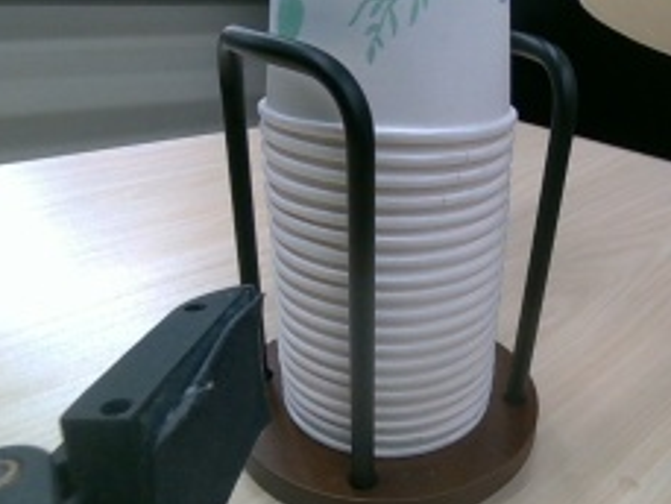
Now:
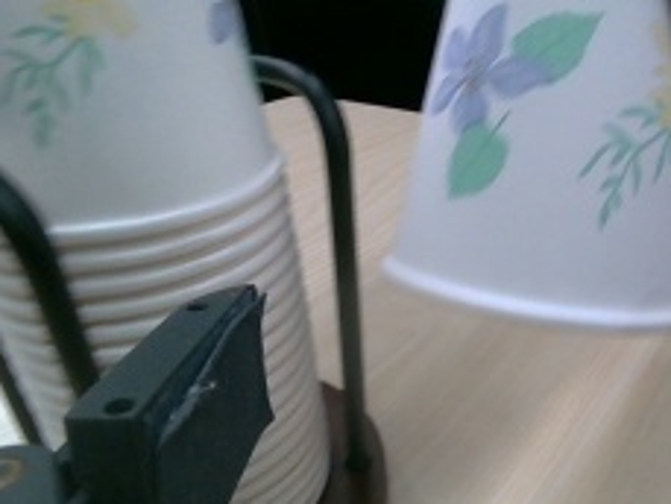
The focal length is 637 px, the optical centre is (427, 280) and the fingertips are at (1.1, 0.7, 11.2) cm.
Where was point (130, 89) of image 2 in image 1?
[441, 26]
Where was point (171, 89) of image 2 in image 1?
[466, 31]
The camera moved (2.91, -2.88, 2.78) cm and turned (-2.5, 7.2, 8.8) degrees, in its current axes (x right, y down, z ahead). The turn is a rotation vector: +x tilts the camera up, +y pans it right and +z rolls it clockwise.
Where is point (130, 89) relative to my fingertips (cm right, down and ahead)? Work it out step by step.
Same point in image 1: (441, 26)
Lens distortion: small
With the camera's turn undone = (441, 26) rotated by (2.5, -7.2, -8.8) degrees = (318, -2)
Shift in x = 318 − 130 = 188 px
Pixels from centre = 318 − 427 = -109 px
Depth = (focal length × move right − pixels from centre × move ahead) / shift = (637 × 2.91 − (-109) × 2.78) / 188 = (1853.67 − (-303.02)) / 188 = 2156.69 / 188 = 11.5 cm
Right of the camera = (x − centre x) × depth / focal length = (130 − 427) × 11.5 / 637 = -5.4 cm
Down from the camera = (y − centre y) × depth / focal length = (89 − 280) × 11.5 / 637 = -3.4 cm
From the fingertips = (right, down, depth) − fingertips = (-5.4, -3.4, 11.5) − (1.1, 0.7, 11.2) = (-6.5, -4.1, 0.3) cm
Would closing now pinch that exact spot? no
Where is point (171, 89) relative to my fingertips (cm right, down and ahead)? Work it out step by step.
Same point in image 1: (466, 31)
Lens distortion: small
With the camera's turn undone = (466, 31) rotated by (2.5, -7.2, -8.8) degrees = (344, 0)
Shift in x = 344 − 171 = 173 px
Pixels from centre = 344 − 427 = -83 px
Depth = (focal length × move right − pixels from centre × move ahead) / shift = (637 × 2.91 − (-83) × 2.78) / 173 = (1853.67 − (-230.74)) / 173 = 2084.41 / 173 = 12.0 cm
Right of the camera = (x − centre x) × depth / focal length = (171 − 427) × 12.0 / 637 = -4.8 cm
Down from the camera = (y − centre y) × depth / focal length = (89 − 280) × 12.0 / 637 = -3.6 cm
From the fingertips = (right, down, depth) − fingertips = (-4.8, -3.6, 12.0) − (1.1, 0.7, 11.2) = (-5.9, -4.3, 0.8) cm
Would closing now pinch that exact spot? no
